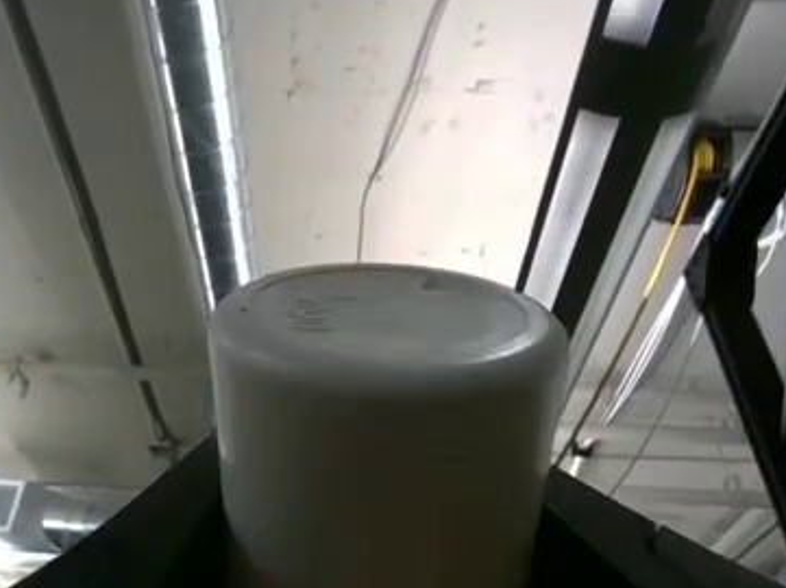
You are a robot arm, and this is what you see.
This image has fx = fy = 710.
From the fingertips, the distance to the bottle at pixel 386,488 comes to 4.1cm.
